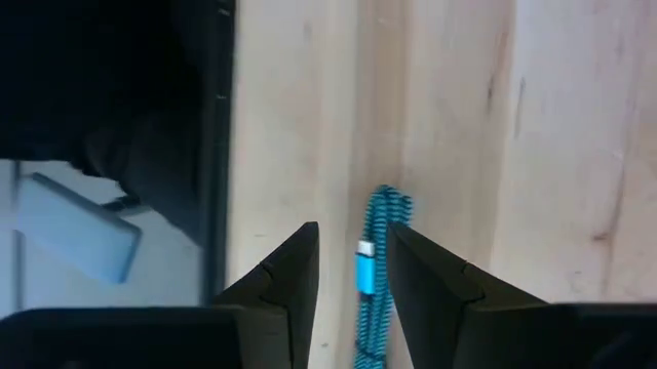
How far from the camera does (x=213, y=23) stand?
7.12 inches

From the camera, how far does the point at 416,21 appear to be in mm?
158

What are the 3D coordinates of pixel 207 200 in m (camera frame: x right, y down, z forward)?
(-0.069, 0.010, 0.192)

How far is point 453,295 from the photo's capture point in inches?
2.54

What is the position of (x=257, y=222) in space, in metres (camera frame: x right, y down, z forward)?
(-0.040, 0.023, 0.192)

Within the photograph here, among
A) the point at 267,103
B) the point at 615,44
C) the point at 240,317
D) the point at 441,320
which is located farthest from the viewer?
the point at 267,103

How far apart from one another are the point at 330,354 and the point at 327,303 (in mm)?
29

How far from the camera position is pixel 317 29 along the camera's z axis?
0.569 ft

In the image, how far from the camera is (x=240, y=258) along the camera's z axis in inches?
7.75

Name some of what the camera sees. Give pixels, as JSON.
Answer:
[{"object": "teal cable", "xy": [372, 269]}]

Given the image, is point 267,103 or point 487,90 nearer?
point 487,90

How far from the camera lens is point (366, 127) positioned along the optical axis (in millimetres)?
169

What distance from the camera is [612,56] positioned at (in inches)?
5.35

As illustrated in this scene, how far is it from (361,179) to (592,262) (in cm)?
10.7

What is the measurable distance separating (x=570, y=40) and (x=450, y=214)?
90mm

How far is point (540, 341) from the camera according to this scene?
0.043 metres

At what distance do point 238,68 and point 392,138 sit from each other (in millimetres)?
96

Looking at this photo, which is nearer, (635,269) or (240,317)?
(240,317)
